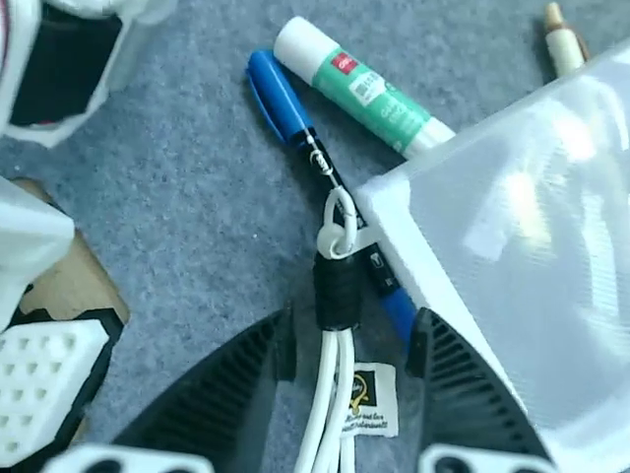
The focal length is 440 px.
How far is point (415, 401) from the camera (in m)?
0.176
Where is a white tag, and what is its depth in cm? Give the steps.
Location: (372, 413)
Opposite edges: (370, 434), (371, 362)
Span in the image = √((371 - 370)² + (434 - 362)²) = 72 px
Actual span ≈ 2.7 cm
Depth = focal length · actual span / span in the image = 440 · 2.7 / 72 = 16.5 cm
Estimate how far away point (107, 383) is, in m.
0.179
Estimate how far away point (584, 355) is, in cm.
17.0
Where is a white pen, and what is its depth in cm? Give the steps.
Location: (569, 54)
Opposite edges: (547, 42), (575, 32)
Span in the image = √((575 - 547)² + (42 - 32)²) = 30 px
Actual span ≈ 1.2 cm
Depth = focal length · actual span / span in the image = 440 · 1.2 / 30 = 17.6 cm
